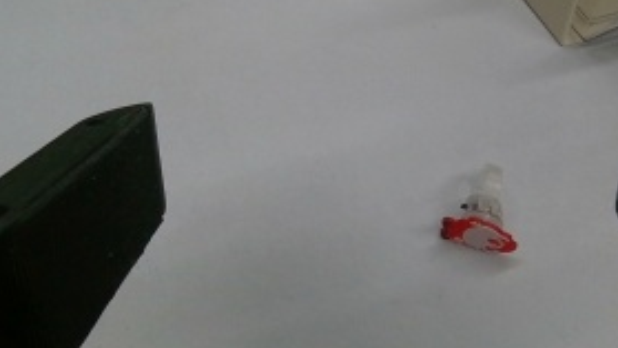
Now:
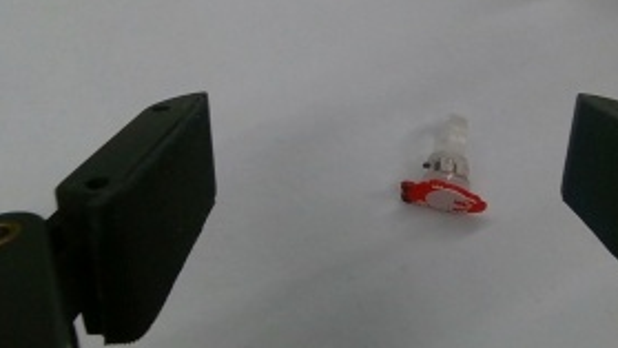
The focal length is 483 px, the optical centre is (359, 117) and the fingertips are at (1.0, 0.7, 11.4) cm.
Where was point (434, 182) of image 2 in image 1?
[472, 218]
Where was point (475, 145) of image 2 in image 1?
[507, 193]
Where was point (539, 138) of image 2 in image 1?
[566, 191]
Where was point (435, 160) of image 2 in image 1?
[472, 202]
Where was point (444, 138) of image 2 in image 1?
[480, 184]
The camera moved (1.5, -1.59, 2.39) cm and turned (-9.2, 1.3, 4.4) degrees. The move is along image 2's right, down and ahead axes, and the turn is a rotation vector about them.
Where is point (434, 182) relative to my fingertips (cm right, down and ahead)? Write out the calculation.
Same point in image 1: (472, 218)
Lens distortion: small
Without the rotation = (472, 218) rotated by (9.2, -1.3, -4.4) degrees = (463, 131)
Parallax in y = 131 - 182 = -51 px
Pixels from centre = 131 - 117 = 14 px
Depth = (focal length × move down - pixels from centre × move ahead) / parallax = (483 × (-1.59) - 14 × 2.39) / (-51) = (-767.97 - 33.46) / (-51) = -801.43 / (-51) = 15.7 cm
Right of the camera = (x - centre x) × depth / focal length = (434 - 359) × 15.7 / 483 = 2.4 cm
Down from the camera = (y - centre y) × depth / focal length = (182 - 117) × 15.7 / 483 = 2.1 cm
Offset = (right, down, depth) - fingertips = (2.4, 2.1, 15.7) - (1.0, 0.7, 11.4) = (1.4, 1.4, 4.3) cm
Would the fingertips close on that exact spot? no
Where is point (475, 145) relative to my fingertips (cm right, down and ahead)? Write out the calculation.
Same point in image 1: (507, 193)
Lens distortion: small
Without the rotation = (507, 193) rotated by (9.2, -1.3, -4.4) degrees = (496, 104)
Parallax in y = 104 - 145 = -41 px
Pixels from centre = 104 - 117 = -13 px
Depth = (focal length × move down - pixels from centre × move ahead) / parallax = (483 × (-1.59) - (-13) × 2.39) / (-41) = (-767.97 - (-31.07)) / (-41) = -736.9 / (-41) = 18.0 cm
Right of the camera = (x - centre x) × depth / focal length = (475 - 359) × 18.0 / 483 = 4.3 cm
Down from the camera = (y - centre y) × depth / focal length = (145 - 117) × 18.0 / 483 = 1.0 cm
Offset = (right, down, depth) - fingertips = (4.3, 1.0, 18.0) - (1.0, 0.7, 11.4) = (3.3, 0.3, 6.6) cm
Would the fingertips close on that exact spot? no
